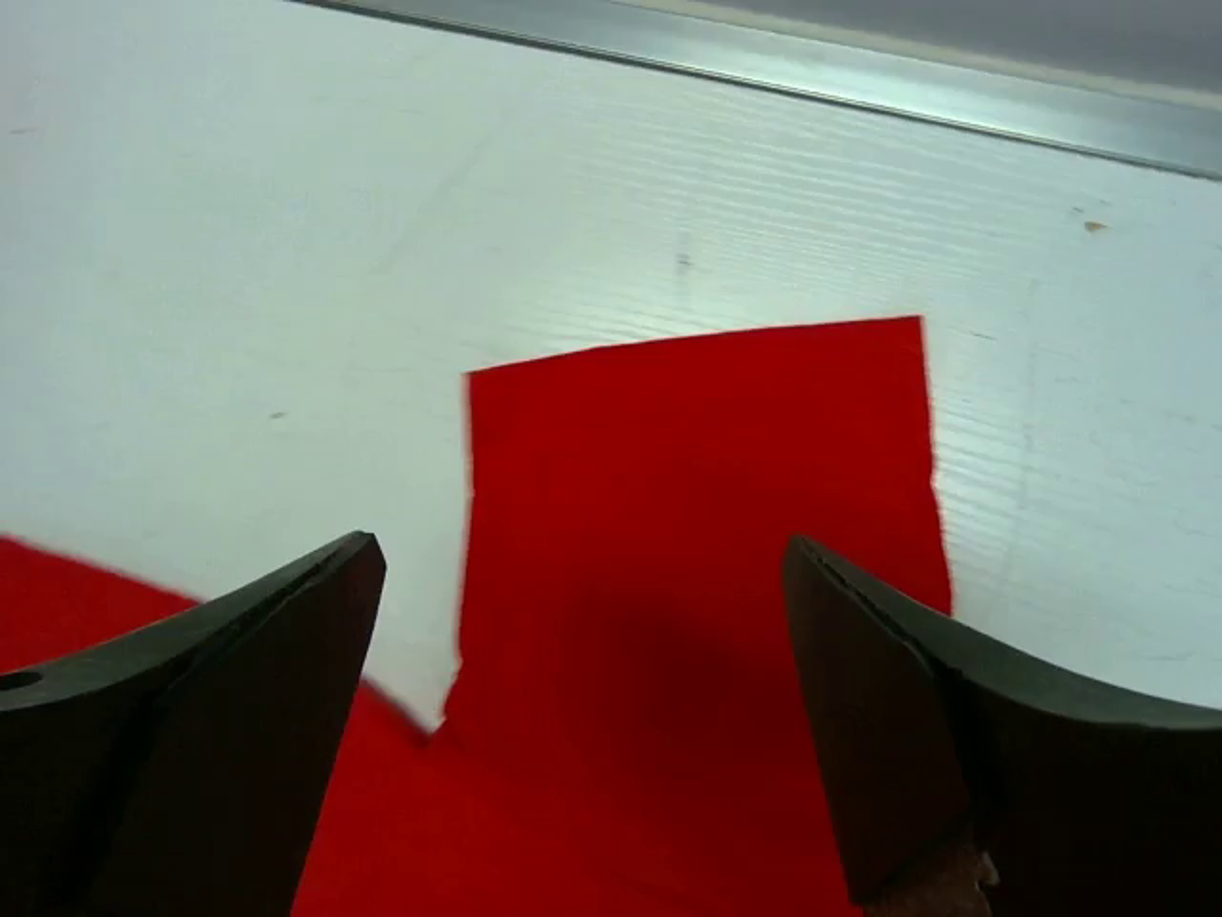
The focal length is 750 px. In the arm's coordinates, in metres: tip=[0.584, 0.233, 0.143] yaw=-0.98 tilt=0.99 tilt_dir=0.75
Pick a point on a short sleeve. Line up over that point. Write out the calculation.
Short sleeve: pixel (707, 499)
Spot straight below the gripper: (673, 545)
Offset right in the picture ≈ 0.012 m
Offset up in the picture ≈ 0.016 m
Picture right, in the arm's axes = (cos(yaw), sin(yaw)) = (cos(-0.98), sin(-0.98)) = (0.557, -0.830)
Picture up, in the arm's axes = (-sin(yaw), cos(yaw)) = (0.830, 0.557)
Move = offset right × picture right + offset up × picture up = 0.012 × (0.557, -0.830) + 0.016 × (0.830, 0.557) = (0.020, -0.001) m
Goal = tip + move = (0.584, 0.233) + (0.020, -0.001) = (0.604, 0.232) m
Distance to move = √(0.020² + (-0.001)²) = 0.02002 m
Already lined up (within 0.02 m)? 0.02002 ≥ 0.02, so no
